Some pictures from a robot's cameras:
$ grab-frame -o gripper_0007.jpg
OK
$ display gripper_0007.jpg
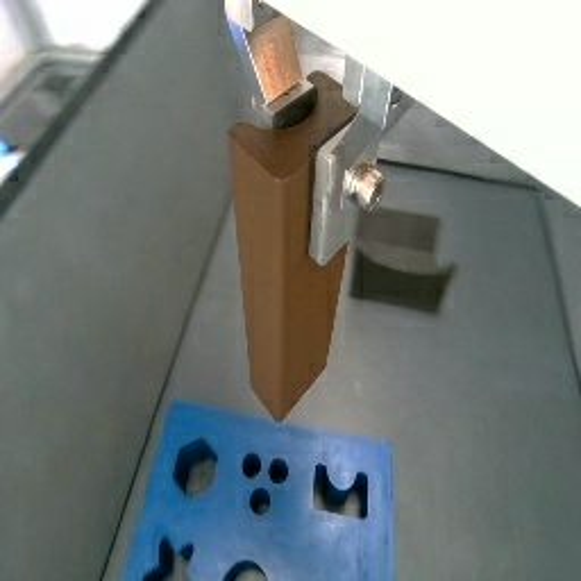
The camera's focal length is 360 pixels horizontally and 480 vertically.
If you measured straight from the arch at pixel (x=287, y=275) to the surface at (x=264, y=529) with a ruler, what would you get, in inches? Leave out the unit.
9.4
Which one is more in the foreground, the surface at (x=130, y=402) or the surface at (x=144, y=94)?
surface at (x=130, y=402)
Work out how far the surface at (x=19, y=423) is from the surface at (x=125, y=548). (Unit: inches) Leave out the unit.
5.4
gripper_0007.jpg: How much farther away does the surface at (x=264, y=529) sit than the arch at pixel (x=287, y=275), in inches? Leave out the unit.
6.7
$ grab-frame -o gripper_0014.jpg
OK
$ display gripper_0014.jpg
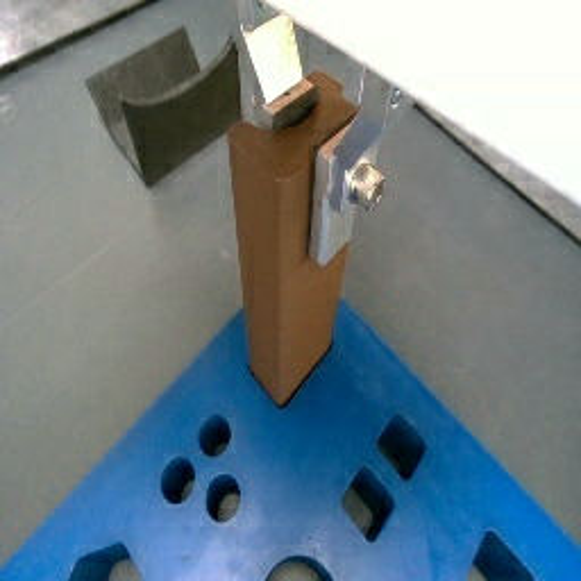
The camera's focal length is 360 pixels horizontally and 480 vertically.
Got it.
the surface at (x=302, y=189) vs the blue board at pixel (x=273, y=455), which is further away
blue board at pixel (x=273, y=455)
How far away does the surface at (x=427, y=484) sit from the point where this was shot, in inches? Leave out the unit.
7.9
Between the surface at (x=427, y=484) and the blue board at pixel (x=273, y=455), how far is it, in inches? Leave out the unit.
3.5
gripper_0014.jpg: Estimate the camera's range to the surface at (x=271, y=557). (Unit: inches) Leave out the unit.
7.2
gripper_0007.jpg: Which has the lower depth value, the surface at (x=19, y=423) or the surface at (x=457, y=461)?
surface at (x=19, y=423)
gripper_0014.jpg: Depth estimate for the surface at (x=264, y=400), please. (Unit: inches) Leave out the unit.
8.6
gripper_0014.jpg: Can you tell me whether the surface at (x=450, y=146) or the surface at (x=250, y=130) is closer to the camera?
surface at (x=250, y=130)
